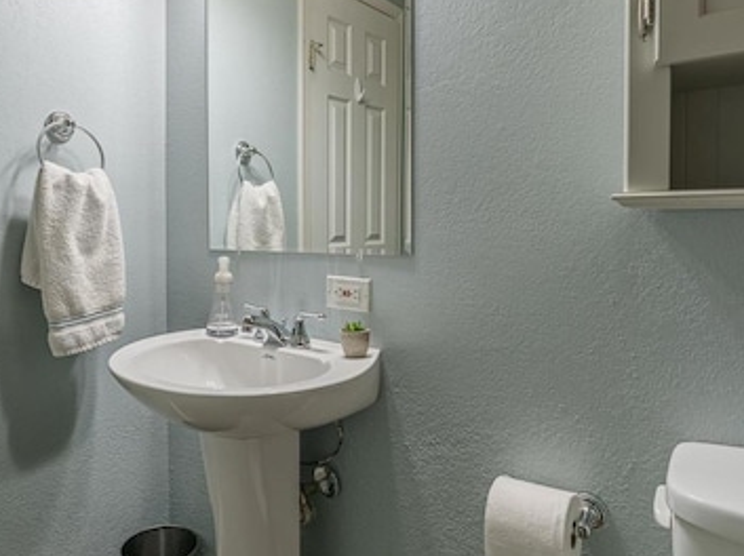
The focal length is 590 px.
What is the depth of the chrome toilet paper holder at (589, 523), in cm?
95.3
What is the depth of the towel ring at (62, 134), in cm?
139.8
